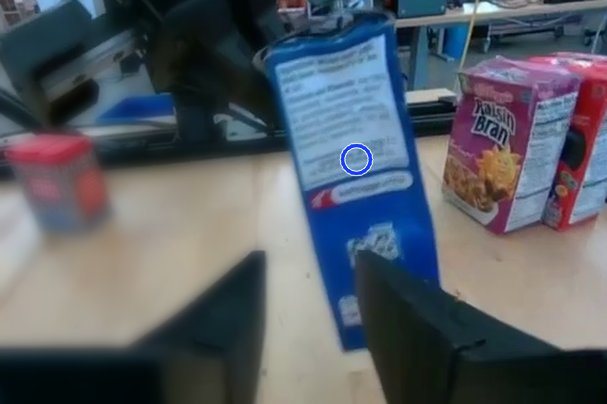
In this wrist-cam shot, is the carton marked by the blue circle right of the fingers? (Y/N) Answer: Y
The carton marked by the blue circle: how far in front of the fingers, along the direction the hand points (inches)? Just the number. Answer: 1
